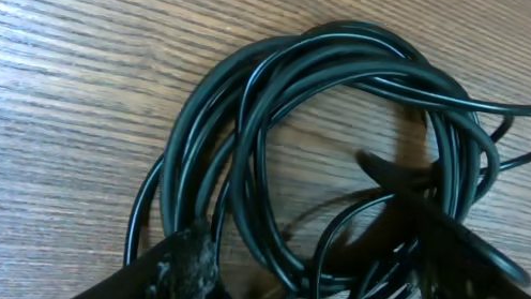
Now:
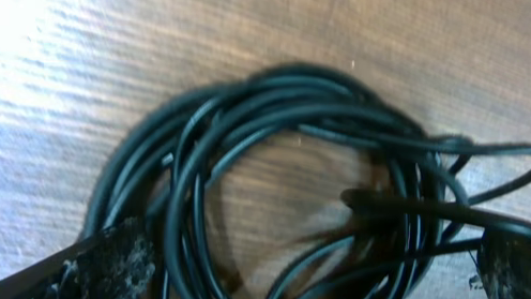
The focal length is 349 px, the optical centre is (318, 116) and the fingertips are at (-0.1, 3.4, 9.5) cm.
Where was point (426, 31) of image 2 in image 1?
out of view
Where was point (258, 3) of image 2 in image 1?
out of view
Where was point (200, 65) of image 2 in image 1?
[158, 32]
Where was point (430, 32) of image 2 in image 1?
out of view
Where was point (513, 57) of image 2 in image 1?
[486, 24]
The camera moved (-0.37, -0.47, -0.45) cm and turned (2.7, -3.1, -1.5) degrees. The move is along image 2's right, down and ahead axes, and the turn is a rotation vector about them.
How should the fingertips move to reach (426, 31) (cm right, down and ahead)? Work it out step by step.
In image 1: out of view, so can't triangulate
Estimated depth ≈ 13.3 cm
Right of the camera = (x - centre x) × depth / focal length = (426 - 318) × 13.3 / 349 = 4.1 cm
Down from the camera = (y - centre y) × depth / focal length = (31 - 116) × 13.3 / 349 = -3.2 cm
Offset = (right, down, depth) - fingertips = (4.1, -3.2, 13.3) - (-0.1, 3.4, 9.5) = (4.2, -6.6, 3.8) cm
Between the fingers? no
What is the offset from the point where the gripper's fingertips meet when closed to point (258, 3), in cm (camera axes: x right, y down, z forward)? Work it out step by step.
In image 1: out of view, so can't triangulate
Estimated depth ≈ 11.2 cm
Right of the camera = (x - centre x) × depth / focal length = (258 - 318) × 11.2 / 349 = -1.9 cm
Down from the camera = (y - centre y) × depth / focal length = (3 - 116) × 11.2 / 349 = -3.6 cm
Offset = (right, down, depth) - fingertips = (-1.9, -3.6, 11.2) - (-0.1, 3.4, 9.5) = (-1.8, -7.0, 1.7) cm
Between the fingers? no
